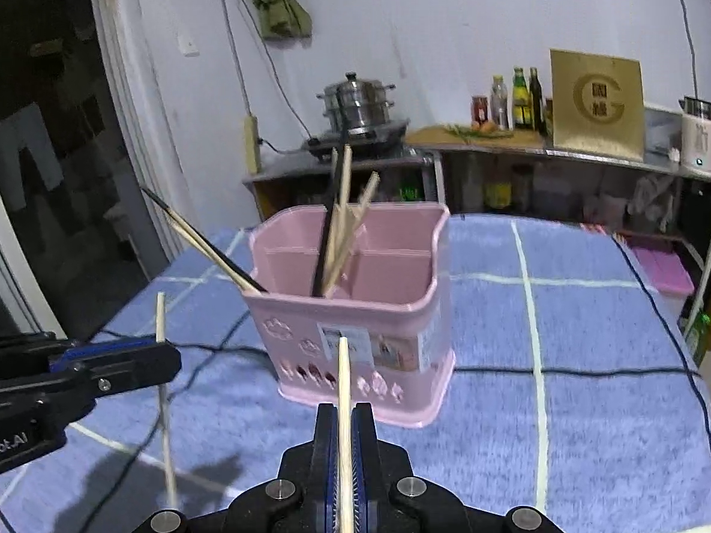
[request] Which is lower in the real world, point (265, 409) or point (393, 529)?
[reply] point (265, 409)
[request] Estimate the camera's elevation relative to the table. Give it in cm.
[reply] approx. 23.0 centimetres
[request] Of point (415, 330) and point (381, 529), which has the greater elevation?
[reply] point (381, 529)
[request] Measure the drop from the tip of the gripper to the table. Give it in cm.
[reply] approx. 12.7 centimetres
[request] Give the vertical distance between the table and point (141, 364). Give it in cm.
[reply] approx. 15.3 centimetres
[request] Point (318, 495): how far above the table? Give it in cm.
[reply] approx. 15.4 centimetres
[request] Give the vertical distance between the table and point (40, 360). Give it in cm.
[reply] approx. 16.8 centimetres
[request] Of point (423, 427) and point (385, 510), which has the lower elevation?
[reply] point (423, 427)
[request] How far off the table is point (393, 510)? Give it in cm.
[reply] approx. 15.1 centimetres
